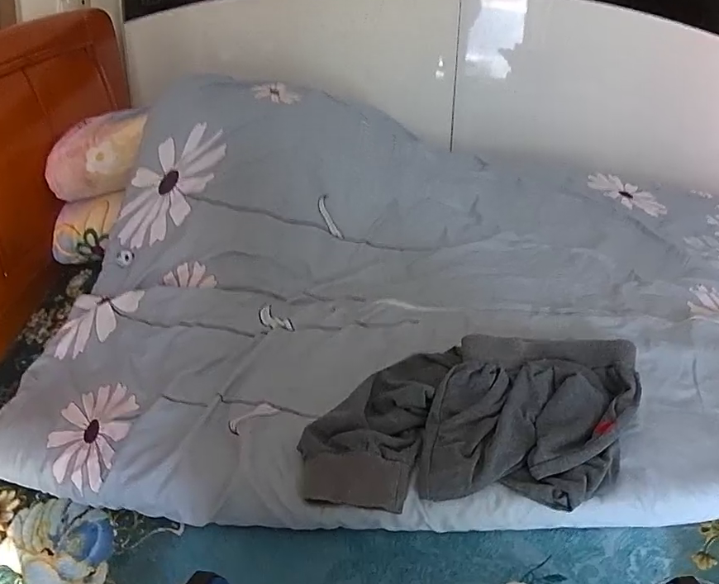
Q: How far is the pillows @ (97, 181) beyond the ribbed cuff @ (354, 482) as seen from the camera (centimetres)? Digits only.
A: 52.3
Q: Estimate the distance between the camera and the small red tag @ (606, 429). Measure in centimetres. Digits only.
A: 47.7
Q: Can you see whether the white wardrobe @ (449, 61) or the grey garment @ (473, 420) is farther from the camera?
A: white wardrobe
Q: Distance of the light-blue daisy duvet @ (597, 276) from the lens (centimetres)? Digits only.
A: 82.6
